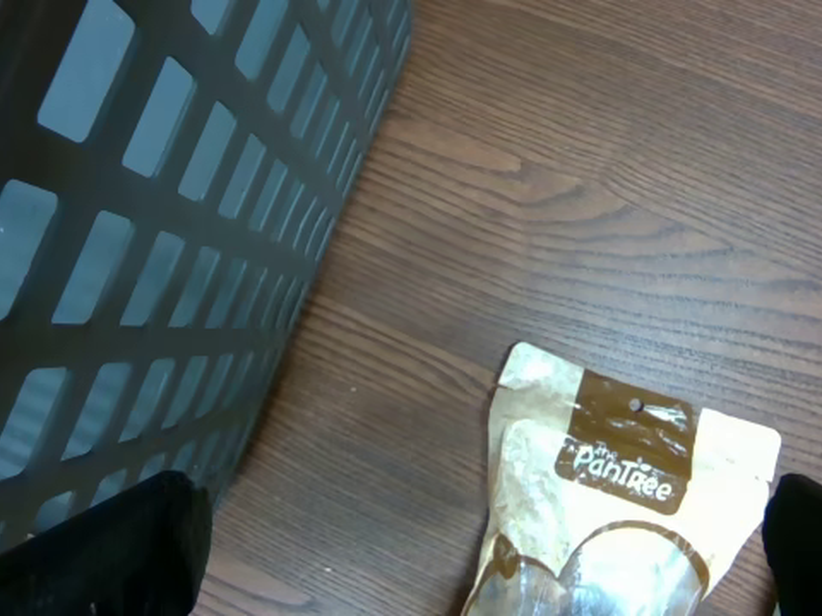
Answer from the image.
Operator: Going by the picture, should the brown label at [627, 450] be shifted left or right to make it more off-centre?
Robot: right
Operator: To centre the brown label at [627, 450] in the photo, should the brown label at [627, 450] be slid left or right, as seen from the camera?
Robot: left
